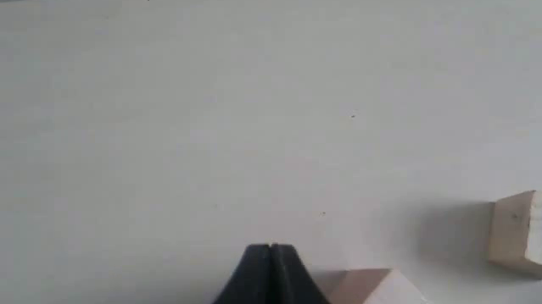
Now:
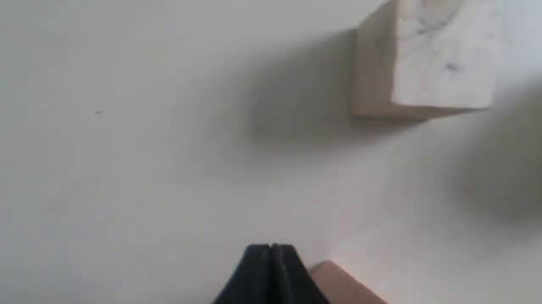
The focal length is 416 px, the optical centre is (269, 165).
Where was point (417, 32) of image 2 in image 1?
out of view
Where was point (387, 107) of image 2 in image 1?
[519, 261]
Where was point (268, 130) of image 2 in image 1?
[425, 255]
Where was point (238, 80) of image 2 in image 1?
[411, 218]
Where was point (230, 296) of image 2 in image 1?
on the gripper
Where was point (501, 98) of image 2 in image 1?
out of view
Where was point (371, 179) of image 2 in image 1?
out of view
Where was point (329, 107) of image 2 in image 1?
[470, 250]
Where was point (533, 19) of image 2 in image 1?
out of view
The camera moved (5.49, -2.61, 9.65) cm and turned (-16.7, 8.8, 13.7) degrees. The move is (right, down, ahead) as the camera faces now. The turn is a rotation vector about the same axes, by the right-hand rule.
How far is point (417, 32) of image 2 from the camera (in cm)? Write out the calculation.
Same point in image 1: out of view, so can't triangulate
Depth ≈ 13.6 cm
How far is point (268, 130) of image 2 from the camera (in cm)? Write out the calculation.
Same point in image 1: (425, 255)
Lens distortion: small
Corrected for the turn = (425, 255) rotated by (16.7, -8.8, -13.7) degrees = (356, 102)
Disparity in x = 356 − 268 = 88 px
Pixels from centre = 356 − 269 = 87 px
Depth = (focal length × move right − pixels from centre × move ahead) ÷ disparity = (416 × 5.49 − 87 × 9.65) ÷ 88 = (2283.84 − 839.55) ÷ 88 = 1444.29 ÷ 88 = 16.4 cm
